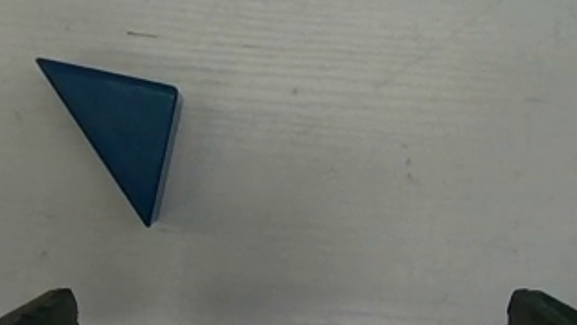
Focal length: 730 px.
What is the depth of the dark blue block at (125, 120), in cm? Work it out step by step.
Physical size ≈ 2.8 cm
Edges: (91, 144), (175, 88)
Size in the image = √((175 - 91)² + (144 - 88)²) = 101 px
Depth = focal length × physical size / size in the image = 730 × 2.8 / 101 = 20.2 cm
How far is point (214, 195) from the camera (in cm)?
23.1
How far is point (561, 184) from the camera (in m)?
0.241
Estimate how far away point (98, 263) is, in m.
0.229
